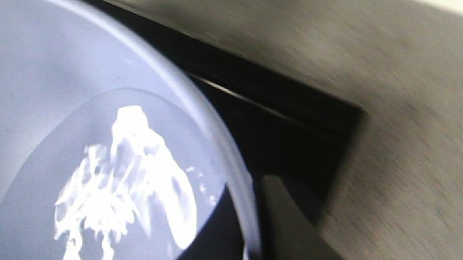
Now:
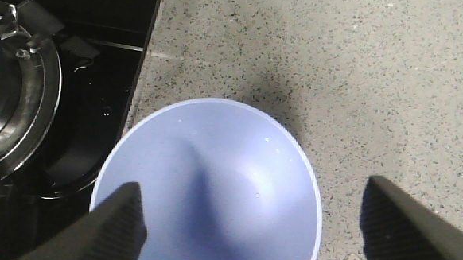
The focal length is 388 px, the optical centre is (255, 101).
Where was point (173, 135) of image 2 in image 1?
out of view
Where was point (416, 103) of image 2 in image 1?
out of view
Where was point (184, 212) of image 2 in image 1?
out of view
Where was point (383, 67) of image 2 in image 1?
out of view
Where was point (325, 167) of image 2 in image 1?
out of view
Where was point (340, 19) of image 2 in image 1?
out of view
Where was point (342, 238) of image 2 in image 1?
out of view
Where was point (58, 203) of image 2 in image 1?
out of view
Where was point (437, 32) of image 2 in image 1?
out of view
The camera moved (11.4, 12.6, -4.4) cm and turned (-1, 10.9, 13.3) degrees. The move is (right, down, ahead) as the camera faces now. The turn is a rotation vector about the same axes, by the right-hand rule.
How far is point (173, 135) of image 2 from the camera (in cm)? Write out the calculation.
In image 1: out of view, so can't triangulate
Depth by eye: about 29.6 cm
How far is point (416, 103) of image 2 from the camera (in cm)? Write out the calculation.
In image 1: out of view, so can't triangulate
Depth by eye: about 32.0 cm
